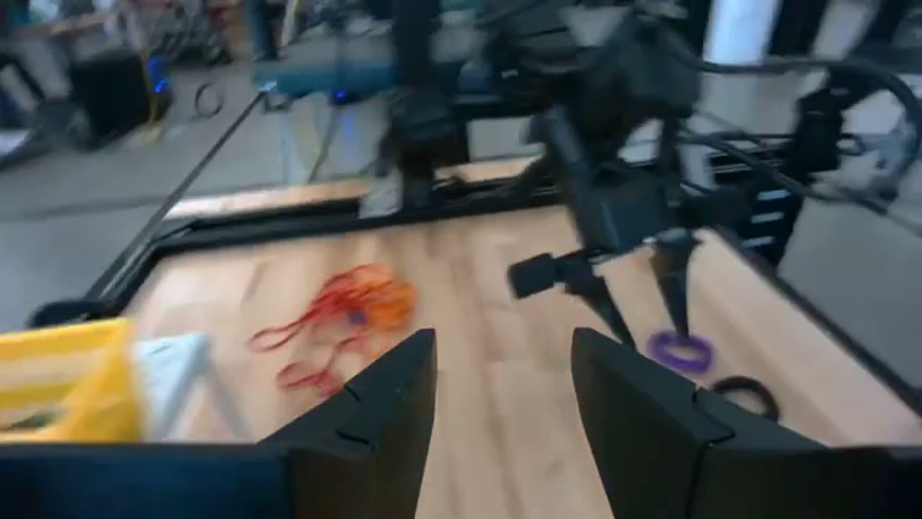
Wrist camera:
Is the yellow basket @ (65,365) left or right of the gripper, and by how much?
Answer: 194 mm left
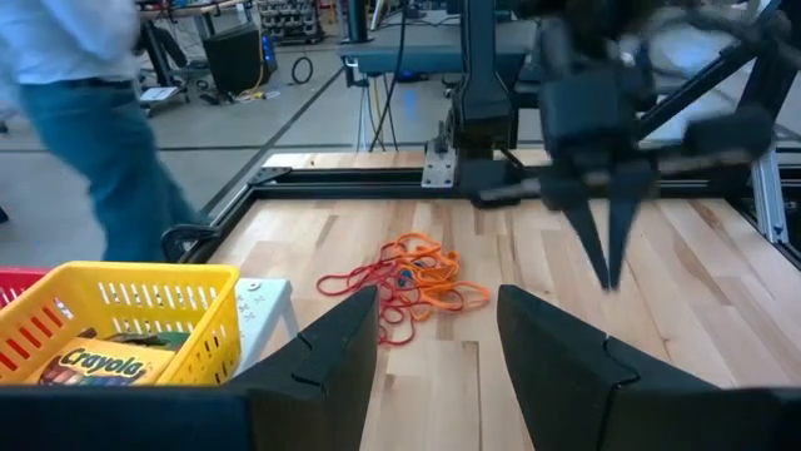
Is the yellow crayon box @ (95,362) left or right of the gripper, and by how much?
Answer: 161 mm left
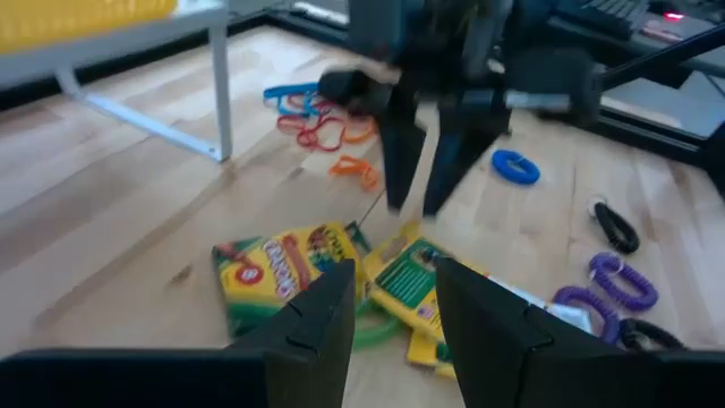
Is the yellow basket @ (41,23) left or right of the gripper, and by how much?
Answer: 168 mm left
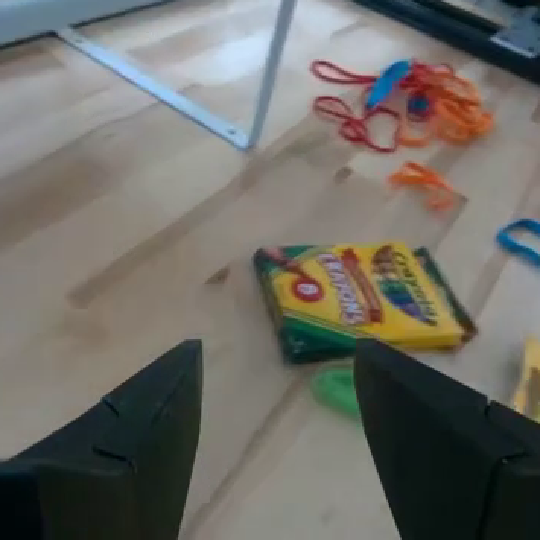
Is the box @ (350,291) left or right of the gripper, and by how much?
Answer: 50 mm right
